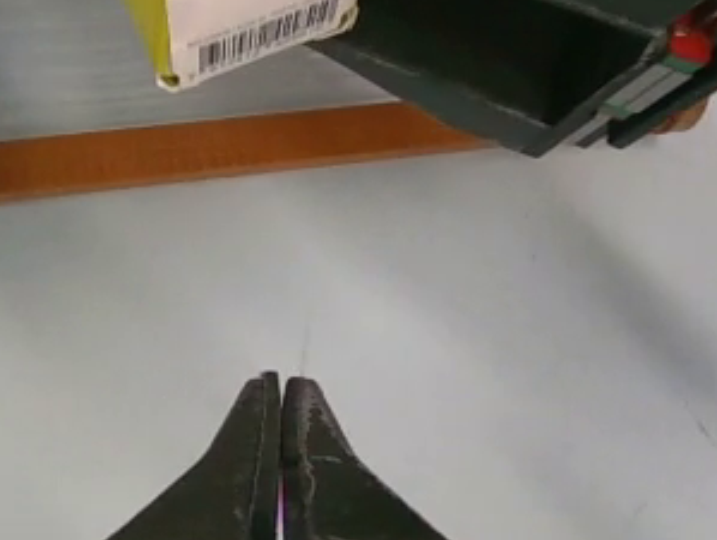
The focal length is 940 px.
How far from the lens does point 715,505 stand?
1.175 ft

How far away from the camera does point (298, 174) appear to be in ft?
1.18

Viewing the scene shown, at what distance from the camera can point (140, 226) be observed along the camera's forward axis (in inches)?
13.41

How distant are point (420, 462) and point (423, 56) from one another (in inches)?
7.09

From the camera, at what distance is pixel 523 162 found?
0.38 metres

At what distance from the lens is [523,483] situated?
0.34m

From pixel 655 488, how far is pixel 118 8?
0.900 feet

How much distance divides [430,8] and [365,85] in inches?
6.87

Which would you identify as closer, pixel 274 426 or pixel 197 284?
pixel 274 426

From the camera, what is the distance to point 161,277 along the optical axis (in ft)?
1.10

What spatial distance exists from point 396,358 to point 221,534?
0.26 meters

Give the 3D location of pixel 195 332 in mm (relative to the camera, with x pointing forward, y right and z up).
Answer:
(334, -59, -22)

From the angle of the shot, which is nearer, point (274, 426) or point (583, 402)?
point (274, 426)

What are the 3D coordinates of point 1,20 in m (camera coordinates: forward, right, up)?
(0.348, -0.136, 0.095)

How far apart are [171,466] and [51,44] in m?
0.17

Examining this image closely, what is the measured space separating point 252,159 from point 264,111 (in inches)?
1.29

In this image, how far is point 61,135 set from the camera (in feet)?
1.05

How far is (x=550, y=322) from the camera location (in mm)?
365

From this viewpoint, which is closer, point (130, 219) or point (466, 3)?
point (466, 3)

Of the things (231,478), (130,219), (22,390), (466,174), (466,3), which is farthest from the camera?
(466,174)

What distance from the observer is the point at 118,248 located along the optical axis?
0.34 metres

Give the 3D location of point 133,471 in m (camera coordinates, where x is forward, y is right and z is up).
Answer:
(0.315, -0.077, -0.069)

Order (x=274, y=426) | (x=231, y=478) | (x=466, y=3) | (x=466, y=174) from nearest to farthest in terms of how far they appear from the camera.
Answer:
(x=231, y=478)
(x=274, y=426)
(x=466, y=3)
(x=466, y=174)
